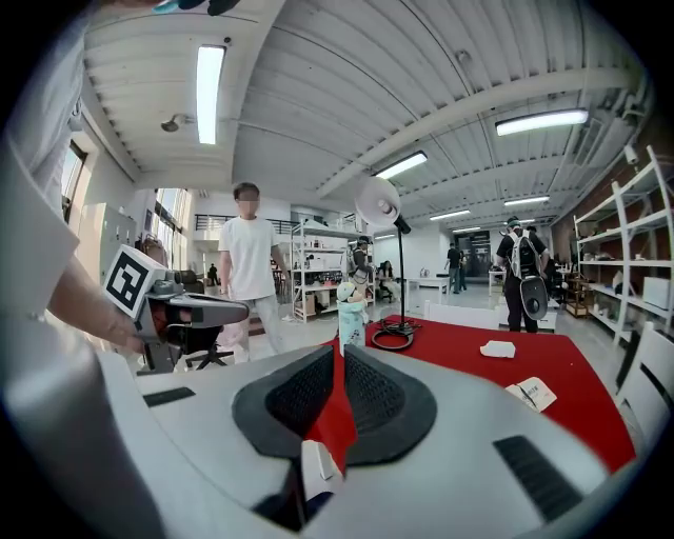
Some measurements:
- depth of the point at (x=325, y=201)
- 3.897 meters.
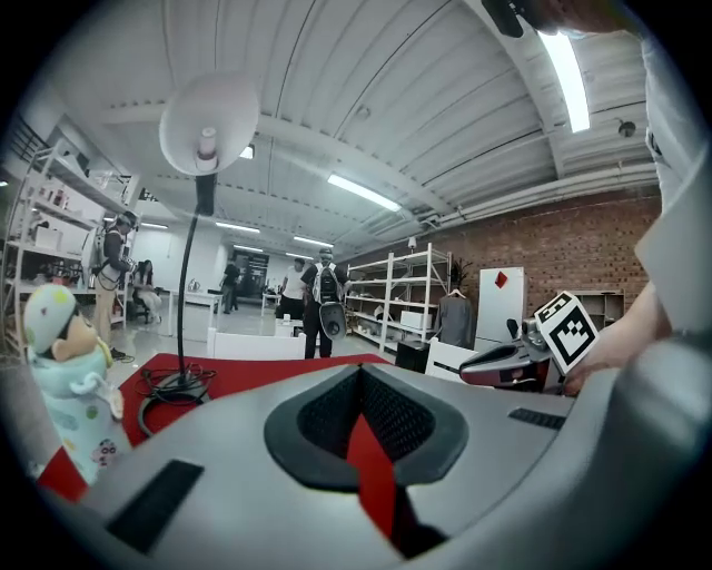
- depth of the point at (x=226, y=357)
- 0.474 meters.
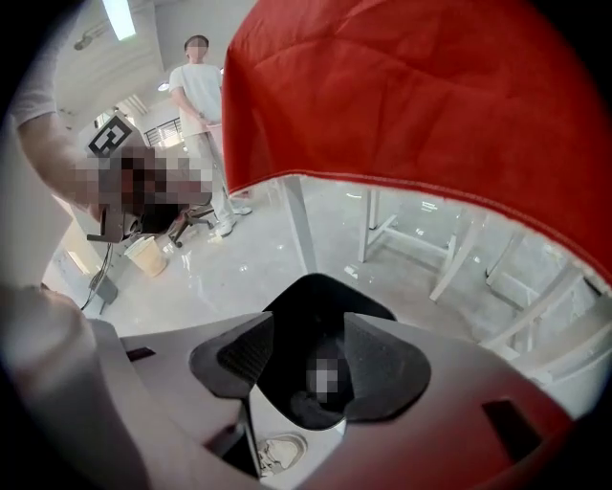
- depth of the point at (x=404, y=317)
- 0.408 meters.
